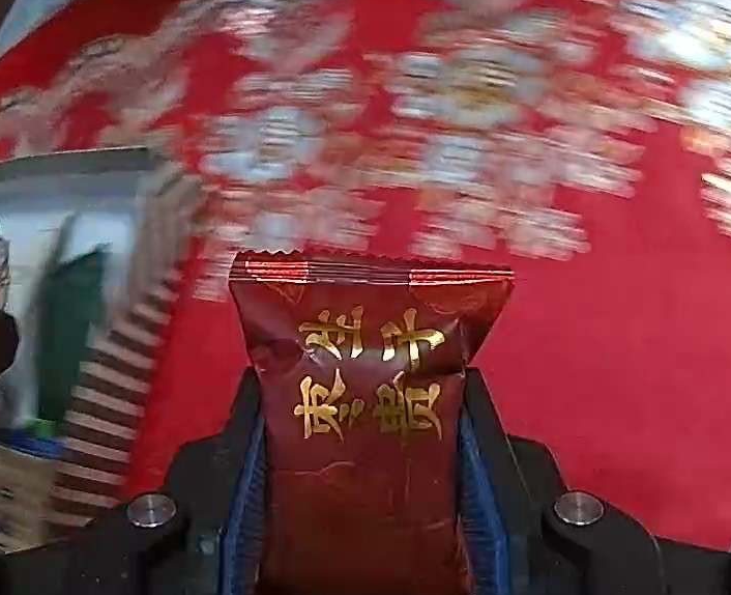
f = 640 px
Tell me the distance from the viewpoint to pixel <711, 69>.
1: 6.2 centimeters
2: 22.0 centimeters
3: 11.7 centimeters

2

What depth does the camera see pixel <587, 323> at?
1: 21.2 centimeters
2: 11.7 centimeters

1

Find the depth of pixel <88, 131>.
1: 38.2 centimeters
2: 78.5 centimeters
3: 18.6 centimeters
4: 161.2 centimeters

1

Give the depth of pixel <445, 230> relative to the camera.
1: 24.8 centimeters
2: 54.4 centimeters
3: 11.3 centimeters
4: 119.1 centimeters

1

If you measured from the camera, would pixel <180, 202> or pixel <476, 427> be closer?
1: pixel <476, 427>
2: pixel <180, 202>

1

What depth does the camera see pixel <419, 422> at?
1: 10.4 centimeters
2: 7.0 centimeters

1

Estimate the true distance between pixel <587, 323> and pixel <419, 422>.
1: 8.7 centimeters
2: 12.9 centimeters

2

